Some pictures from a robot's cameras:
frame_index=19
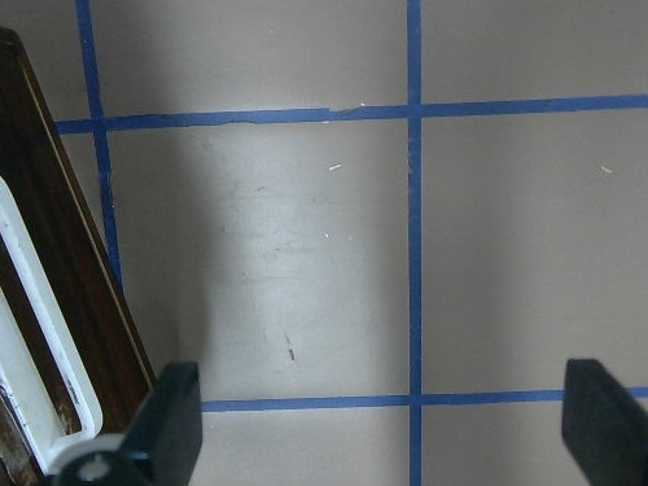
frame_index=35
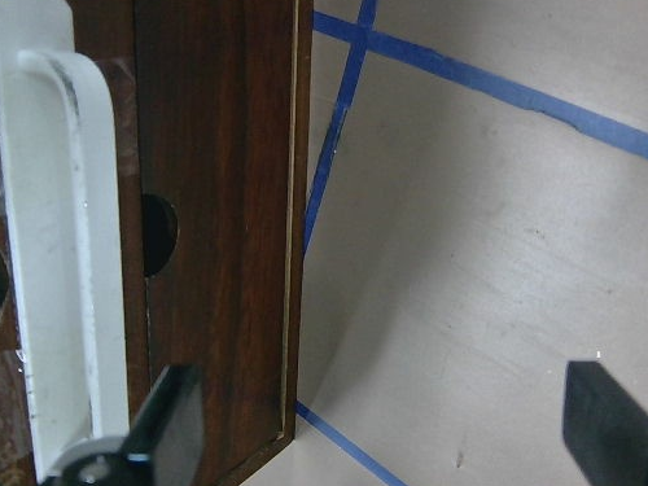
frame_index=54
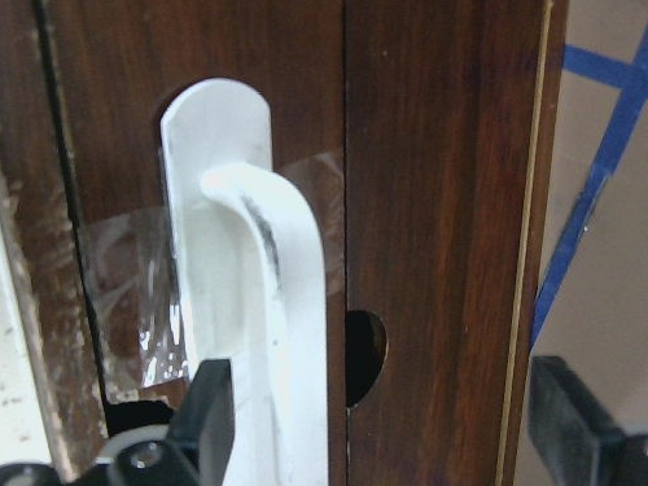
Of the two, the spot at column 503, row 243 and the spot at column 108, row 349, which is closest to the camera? spot at column 108, row 349
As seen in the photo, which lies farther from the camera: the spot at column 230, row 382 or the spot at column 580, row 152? spot at column 580, row 152
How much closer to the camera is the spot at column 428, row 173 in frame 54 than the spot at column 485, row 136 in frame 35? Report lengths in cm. 7.4
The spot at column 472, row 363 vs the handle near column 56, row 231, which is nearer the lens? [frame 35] handle near column 56, row 231
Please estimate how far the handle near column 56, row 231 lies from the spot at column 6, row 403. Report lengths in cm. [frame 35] 6.8
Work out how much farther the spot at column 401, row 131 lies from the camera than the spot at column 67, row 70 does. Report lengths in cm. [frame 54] 6.6
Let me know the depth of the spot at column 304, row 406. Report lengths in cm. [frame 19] 50.8
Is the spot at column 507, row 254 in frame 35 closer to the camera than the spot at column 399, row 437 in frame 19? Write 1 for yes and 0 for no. 1
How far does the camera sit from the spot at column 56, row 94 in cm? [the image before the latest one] 20.5
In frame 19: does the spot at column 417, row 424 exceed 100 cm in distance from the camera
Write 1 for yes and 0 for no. 0
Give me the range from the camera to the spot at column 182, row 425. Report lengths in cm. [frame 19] 13.0
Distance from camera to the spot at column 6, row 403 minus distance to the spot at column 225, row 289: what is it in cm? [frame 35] -8.3
